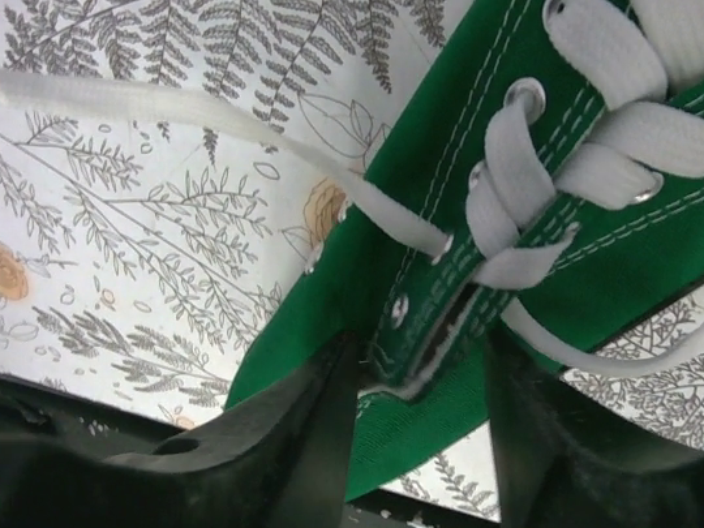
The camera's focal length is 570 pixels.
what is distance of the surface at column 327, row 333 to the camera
Around 14.3 cm.

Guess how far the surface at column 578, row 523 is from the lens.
Around 5.5 cm.

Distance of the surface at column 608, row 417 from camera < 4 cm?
No.

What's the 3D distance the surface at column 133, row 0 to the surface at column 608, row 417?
Around 17.6 cm.

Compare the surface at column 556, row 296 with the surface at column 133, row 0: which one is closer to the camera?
The surface at column 556, row 296.

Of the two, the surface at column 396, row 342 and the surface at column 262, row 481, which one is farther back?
The surface at column 396, row 342.

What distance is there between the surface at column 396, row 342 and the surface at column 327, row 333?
Around 2.4 cm.

